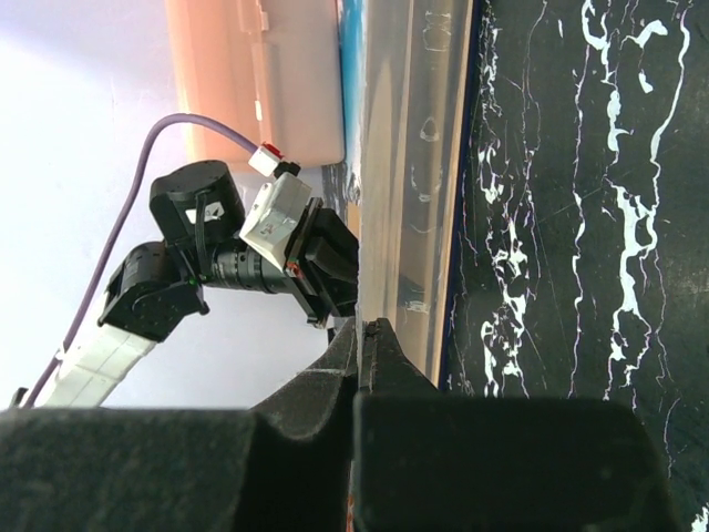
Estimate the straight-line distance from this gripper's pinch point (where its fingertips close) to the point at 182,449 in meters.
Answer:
0.118

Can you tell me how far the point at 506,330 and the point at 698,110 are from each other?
0.196 m

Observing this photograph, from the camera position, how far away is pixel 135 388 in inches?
35.21

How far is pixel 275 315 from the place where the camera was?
0.932 meters

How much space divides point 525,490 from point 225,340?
93.3 centimetres

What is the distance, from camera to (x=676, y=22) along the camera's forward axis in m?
0.188

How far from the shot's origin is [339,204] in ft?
2.583

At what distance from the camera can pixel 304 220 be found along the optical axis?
0.413 metres

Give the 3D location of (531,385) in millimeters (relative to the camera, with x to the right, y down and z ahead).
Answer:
(122, 82, 322)

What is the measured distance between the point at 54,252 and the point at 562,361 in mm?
811

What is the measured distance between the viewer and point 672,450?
0.214 meters

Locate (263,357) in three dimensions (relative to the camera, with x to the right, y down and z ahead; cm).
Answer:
(-17.6, 17.8, 94.7)

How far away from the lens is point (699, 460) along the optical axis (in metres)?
0.200

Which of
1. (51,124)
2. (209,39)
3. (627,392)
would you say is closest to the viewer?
(627,392)

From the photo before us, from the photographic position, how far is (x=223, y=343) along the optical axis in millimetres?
919

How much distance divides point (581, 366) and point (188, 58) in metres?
0.577

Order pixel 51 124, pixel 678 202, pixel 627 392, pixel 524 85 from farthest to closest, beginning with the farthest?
pixel 51 124, pixel 524 85, pixel 627 392, pixel 678 202

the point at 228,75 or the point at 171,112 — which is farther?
the point at 171,112

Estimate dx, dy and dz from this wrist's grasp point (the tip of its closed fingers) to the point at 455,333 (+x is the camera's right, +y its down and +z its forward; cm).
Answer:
(8.8, 4.1, 27.6)

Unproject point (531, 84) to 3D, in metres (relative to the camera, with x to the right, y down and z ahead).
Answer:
(0.107, -0.110, 0.283)

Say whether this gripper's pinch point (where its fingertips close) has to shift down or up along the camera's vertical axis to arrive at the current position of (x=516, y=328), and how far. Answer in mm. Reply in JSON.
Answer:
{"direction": "down", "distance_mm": 25}

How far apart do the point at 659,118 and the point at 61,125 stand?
2.723 feet

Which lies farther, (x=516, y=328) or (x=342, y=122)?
(x=342, y=122)

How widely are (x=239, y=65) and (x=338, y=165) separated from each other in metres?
0.202

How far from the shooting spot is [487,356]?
0.374m

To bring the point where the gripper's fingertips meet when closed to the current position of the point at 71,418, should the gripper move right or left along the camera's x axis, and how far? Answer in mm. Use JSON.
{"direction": "left", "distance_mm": 23}

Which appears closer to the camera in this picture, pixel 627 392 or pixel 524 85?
pixel 627 392
